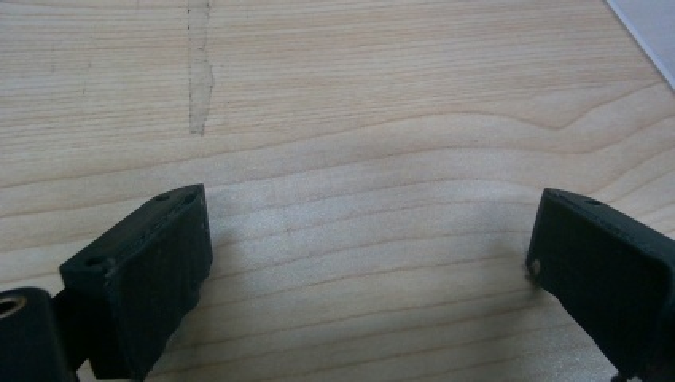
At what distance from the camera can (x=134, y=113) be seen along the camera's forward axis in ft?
0.440

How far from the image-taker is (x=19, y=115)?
0.131m

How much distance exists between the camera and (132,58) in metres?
0.145

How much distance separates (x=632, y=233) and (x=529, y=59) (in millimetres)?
119

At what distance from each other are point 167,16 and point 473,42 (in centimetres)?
14.2

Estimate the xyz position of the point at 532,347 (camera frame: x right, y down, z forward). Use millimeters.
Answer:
(64, 52, 112)

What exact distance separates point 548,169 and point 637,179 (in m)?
0.037

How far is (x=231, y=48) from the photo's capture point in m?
0.150

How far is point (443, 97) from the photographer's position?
0.485ft

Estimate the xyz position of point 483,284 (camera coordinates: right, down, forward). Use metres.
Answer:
(0.051, 0.032, 0.119)

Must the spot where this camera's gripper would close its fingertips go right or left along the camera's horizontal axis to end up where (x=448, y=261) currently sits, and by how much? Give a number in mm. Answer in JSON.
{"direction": "right", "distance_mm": 29}

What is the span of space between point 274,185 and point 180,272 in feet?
0.182

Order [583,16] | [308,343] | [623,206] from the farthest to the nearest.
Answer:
1. [583,16]
2. [623,206]
3. [308,343]

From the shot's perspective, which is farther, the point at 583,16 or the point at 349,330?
the point at 583,16

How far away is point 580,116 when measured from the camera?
149 mm

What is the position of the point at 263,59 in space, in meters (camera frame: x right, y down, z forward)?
(-0.031, -0.057, 0.149)

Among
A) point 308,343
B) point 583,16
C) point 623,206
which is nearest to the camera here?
point 308,343

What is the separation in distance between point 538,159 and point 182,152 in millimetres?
140

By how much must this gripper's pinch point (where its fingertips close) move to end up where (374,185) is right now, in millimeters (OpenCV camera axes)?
(4, -9, 17)

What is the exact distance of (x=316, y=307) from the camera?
0.112 m

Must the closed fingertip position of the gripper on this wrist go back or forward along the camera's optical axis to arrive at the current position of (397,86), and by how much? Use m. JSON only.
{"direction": "forward", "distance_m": 0.036}

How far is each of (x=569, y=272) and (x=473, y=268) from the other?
0.039 m

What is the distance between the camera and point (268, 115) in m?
0.138

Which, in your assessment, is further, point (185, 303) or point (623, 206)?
point (623, 206)

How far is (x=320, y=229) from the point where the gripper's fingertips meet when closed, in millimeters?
20

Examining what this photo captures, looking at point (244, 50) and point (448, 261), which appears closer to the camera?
point (448, 261)

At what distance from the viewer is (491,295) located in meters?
0.117
